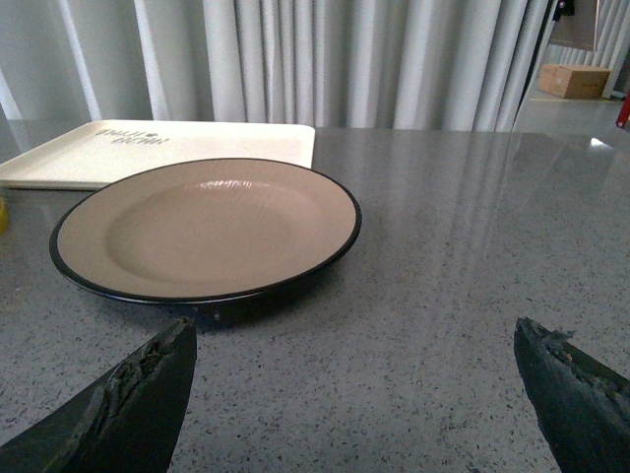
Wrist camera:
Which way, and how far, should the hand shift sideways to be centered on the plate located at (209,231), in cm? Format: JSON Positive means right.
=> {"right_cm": -9.9}
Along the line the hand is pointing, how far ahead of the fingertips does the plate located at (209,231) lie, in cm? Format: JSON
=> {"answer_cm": 21.8}
